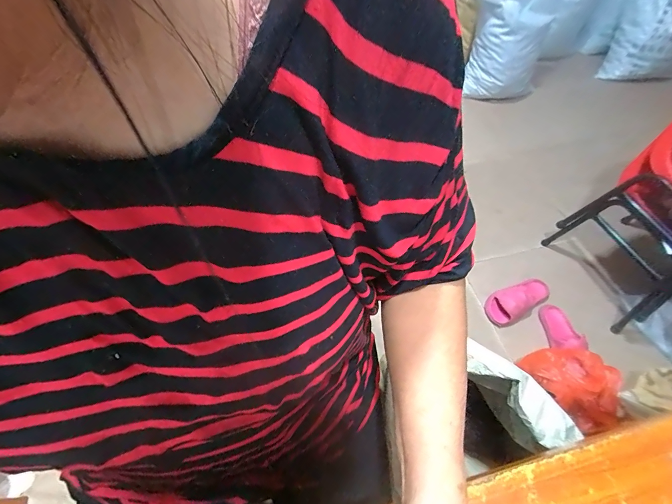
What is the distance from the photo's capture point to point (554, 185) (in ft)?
4.300

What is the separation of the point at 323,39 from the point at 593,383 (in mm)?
1004

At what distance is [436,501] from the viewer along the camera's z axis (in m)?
0.216

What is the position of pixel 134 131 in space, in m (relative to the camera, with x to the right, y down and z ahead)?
(-0.082, -0.049, 0.130)

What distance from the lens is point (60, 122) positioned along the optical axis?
0.403 feet

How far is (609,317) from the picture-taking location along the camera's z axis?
1.038m

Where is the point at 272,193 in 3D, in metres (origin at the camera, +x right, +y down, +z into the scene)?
(-0.030, -0.027, 0.152)

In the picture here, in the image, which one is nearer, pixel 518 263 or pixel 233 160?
pixel 233 160

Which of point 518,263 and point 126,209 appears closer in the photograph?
point 126,209

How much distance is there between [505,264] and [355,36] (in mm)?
1264

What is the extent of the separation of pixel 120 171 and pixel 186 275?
0.055 metres

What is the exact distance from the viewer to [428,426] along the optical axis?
0.787ft

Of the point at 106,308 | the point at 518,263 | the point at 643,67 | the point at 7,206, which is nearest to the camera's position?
the point at 7,206

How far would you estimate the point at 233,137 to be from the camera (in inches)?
5.28

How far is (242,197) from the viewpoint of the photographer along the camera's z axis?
0.488ft

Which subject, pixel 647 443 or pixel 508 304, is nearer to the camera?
pixel 647 443

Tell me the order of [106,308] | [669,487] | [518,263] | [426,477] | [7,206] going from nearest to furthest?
1. [7,206]
2. [106,308]
3. [426,477]
4. [669,487]
5. [518,263]

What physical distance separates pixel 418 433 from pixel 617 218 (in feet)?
4.478

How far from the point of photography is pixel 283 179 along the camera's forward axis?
150mm

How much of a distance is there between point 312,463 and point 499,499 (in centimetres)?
19.4

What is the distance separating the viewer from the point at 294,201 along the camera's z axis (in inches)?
6.22

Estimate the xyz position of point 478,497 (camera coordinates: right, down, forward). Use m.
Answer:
(0.126, 0.216, 0.283)
